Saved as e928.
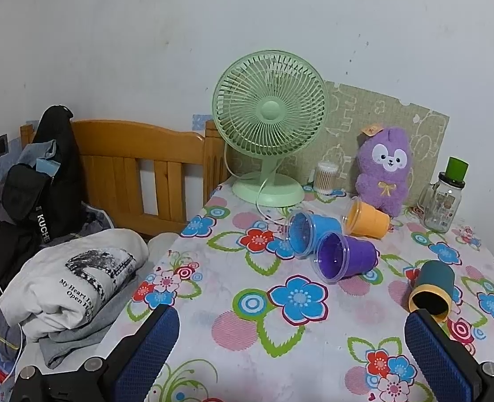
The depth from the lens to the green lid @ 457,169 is 49.0 centimeters.
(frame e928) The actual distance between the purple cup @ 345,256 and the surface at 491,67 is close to 71.2 centimeters.
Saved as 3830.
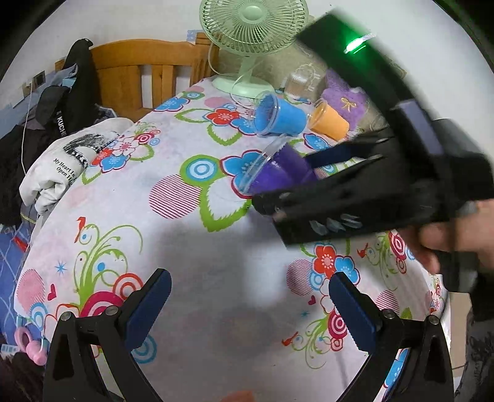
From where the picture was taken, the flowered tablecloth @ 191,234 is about 17.5 centimeters away.
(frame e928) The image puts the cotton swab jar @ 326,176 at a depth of 67.5 centimeters.
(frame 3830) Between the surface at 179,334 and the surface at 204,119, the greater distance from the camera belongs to the surface at 204,119.
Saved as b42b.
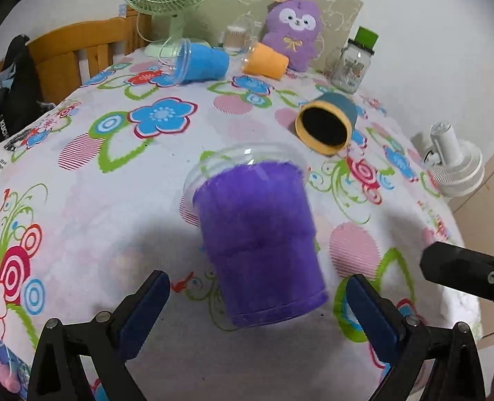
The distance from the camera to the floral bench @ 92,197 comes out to 14.5 centimeters.
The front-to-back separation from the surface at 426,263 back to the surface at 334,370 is 3.1 centimeters.
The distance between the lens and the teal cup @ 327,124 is 24.9 centimeters.
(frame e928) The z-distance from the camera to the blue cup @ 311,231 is 41.0 centimeters.
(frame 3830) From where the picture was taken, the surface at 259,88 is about 40.7 centimeters away.
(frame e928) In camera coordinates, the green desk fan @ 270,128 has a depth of 49.2 centimeters.
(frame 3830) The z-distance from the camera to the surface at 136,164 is 20.6 centimeters.
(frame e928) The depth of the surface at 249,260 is 42.6 centimeters.
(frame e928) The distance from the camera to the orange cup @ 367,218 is 48.1 centimeters.
